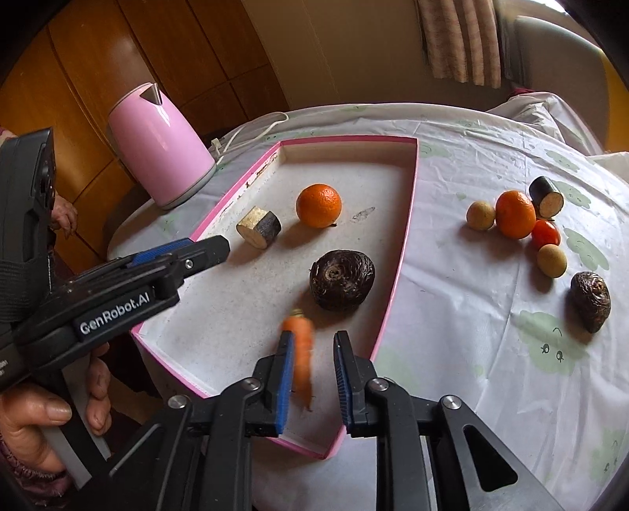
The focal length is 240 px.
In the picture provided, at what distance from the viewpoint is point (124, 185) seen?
0.818 meters

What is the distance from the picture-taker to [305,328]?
145mm

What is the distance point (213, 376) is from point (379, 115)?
0.430 metres

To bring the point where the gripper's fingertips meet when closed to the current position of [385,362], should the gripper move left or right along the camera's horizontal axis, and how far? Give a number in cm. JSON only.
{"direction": "right", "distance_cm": 4.3}

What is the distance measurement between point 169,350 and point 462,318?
0.232 meters

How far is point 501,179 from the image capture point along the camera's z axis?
193 millimetres

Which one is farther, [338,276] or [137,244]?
[137,244]

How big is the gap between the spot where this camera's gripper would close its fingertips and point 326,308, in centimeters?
2.9

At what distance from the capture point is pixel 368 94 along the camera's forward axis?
1060 millimetres

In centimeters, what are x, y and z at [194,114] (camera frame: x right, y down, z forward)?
(-63.3, -85.9, 97.1)

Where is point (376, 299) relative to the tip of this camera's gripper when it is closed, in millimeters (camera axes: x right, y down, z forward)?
(42, -20, 29)

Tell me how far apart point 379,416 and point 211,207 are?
323 mm

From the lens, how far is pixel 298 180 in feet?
0.896

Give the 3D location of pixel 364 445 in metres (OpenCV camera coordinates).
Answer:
(0.029, 0.095, 0.108)

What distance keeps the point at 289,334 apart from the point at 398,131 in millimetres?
330

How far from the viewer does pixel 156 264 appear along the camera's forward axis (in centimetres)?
9.2

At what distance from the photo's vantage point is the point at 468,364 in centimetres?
11.6

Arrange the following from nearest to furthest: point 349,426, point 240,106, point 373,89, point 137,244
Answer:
point 349,426
point 137,244
point 373,89
point 240,106

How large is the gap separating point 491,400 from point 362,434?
9.5cm

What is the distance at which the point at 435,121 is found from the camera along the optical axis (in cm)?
28.9

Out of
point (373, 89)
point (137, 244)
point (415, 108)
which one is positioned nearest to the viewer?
point (415, 108)

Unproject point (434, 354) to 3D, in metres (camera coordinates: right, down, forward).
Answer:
(0.074, 0.048, 0.127)

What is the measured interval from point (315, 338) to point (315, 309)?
0.070 ft

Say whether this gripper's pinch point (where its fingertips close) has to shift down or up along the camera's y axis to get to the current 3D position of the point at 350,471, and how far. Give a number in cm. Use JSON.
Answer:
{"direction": "down", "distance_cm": 7.3}

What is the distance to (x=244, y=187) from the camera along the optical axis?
0.265 metres

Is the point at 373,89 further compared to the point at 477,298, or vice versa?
the point at 373,89

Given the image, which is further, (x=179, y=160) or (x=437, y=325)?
(x=179, y=160)
